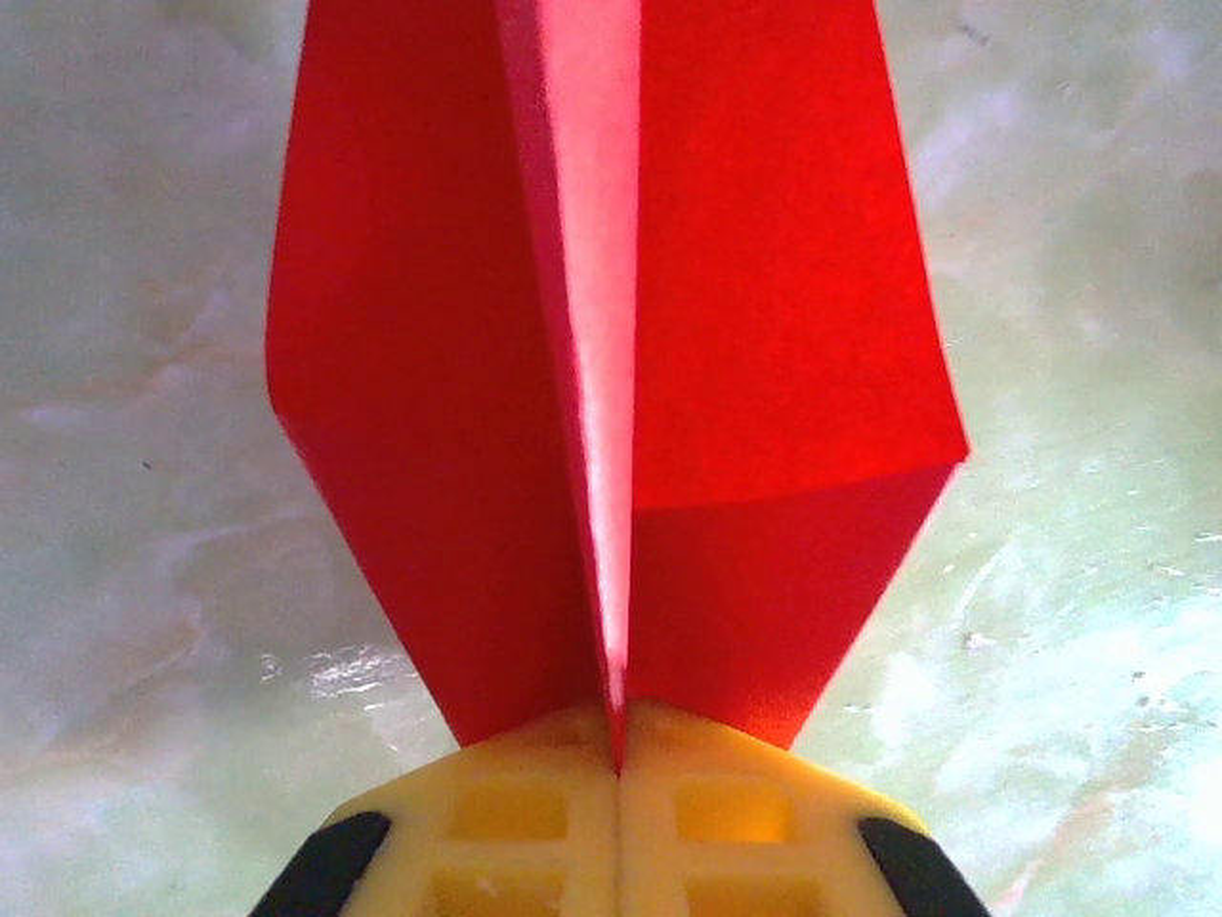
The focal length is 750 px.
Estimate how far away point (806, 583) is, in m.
0.079
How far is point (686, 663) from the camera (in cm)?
8.3
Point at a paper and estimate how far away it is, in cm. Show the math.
Pixel: (506, 228)
Endpoints: (270, 372), (944, 372)
Size in pixels = 944 - 270 = 674 px
Actual size ~ 6.6 cm
Distance from the camera = focal length * actual size / size in pixels = 750 * 6.6 / 674 = 7.3 cm
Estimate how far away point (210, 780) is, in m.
0.113
